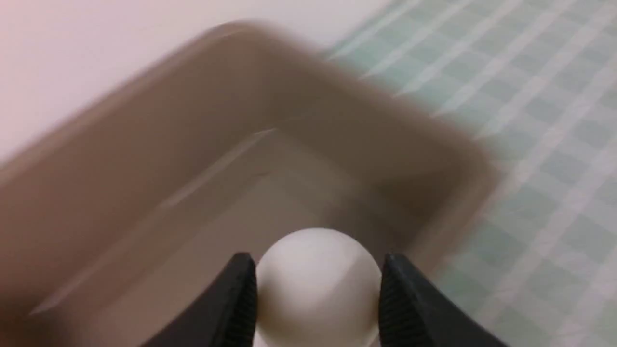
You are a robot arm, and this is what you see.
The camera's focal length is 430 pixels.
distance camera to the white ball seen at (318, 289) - 11.6 centimetres
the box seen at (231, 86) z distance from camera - 34.6 centimetres
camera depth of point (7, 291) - 29.3 centimetres
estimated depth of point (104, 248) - 32.8 centimetres
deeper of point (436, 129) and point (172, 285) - point (172, 285)
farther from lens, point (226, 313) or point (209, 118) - point (209, 118)
